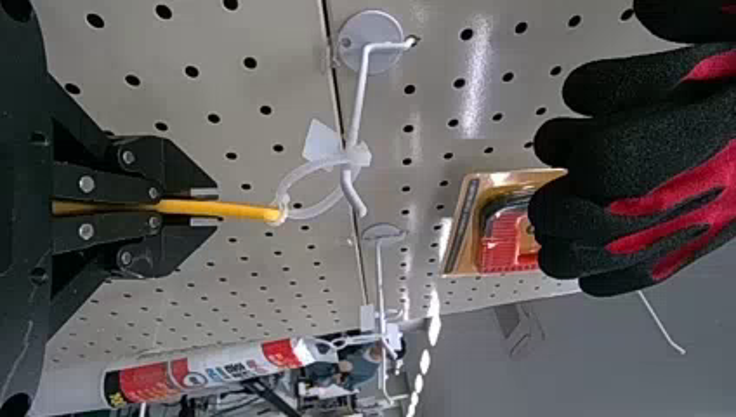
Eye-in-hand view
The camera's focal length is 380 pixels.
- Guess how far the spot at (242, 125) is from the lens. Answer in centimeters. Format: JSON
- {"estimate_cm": 21.9}
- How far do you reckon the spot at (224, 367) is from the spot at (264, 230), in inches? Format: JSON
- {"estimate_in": 4.0}
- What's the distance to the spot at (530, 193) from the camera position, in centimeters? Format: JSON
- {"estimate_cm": 26.6}
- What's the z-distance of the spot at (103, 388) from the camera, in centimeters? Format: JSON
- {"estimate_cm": 25.0}
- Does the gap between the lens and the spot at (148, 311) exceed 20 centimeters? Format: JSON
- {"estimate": true}
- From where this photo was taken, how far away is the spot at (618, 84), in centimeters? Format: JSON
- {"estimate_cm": 10.8}
